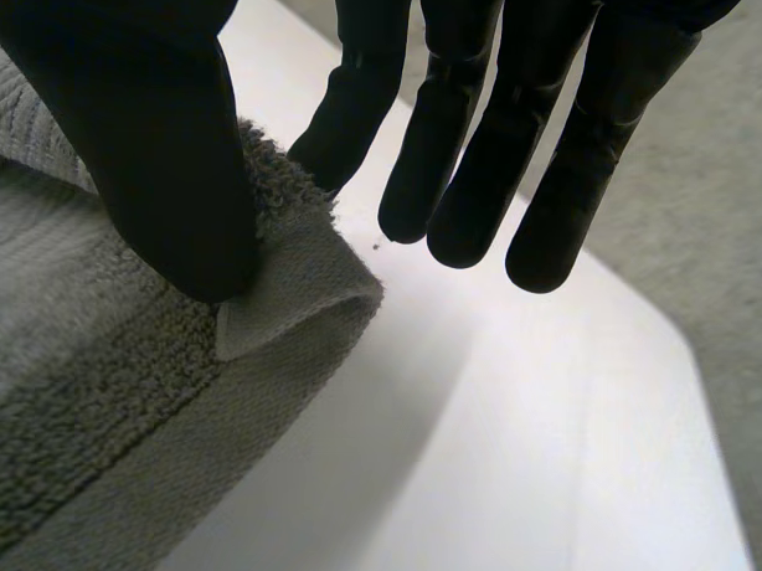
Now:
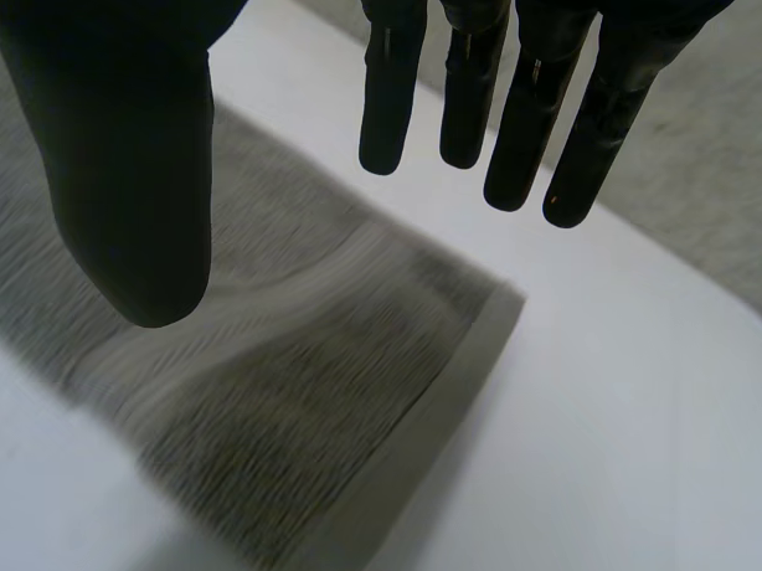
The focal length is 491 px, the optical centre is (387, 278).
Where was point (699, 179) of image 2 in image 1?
[623, 177]
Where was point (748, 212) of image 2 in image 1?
[669, 216]
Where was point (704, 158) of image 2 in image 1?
[629, 155]
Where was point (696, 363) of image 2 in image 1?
[609, 374]
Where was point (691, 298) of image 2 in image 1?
[608, 303]
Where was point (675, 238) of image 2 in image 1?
[596, 240]
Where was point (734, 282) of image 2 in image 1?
[650, 289]
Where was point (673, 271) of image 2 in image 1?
[591, 273]
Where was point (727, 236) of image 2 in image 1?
[647, 240]
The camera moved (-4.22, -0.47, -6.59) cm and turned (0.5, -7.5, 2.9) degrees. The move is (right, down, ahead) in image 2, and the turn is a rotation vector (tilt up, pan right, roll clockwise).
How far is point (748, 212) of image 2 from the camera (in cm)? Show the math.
Same point in image 1: (669, 216)
Lens distortion: small
With the camera's turn undone = (669, 216) rotated by (-0.5, 7.5, -2.9) degrees = (758, 198)
Parallax in y = 198 - 212 = -14 px
Pixels from centre = 198 - 278 = -80 px
Depth = (focal length * move down - pixels from centre * move ahead) / parallax = (491 * (-0.47) - (-80) * (-6.59)) / (-14) = (-230.77 - 527.2) / (-14) = -757.97 / (-14) = 54.1 cm
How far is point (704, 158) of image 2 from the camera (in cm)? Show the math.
Same point in image 1: (629, 155)
Lens distortion: small
With the camera's turn undone = (629, 155) rotated by (-0.5, 7.5, -2.9) degrees = (707, 136)
Parallax in y = 136 - 158 = -22 px
Pixels from centre = 136 - 278 = -142 px
Depth = (focal length * move down - pixels from centre * move ahead) / parallax = (491 * (-0.47) - (-142) * (-6.59)) / (-22) = (-230.77 - 935.78) / (-22) = -1166.55 / (-22) = 53.0 cm
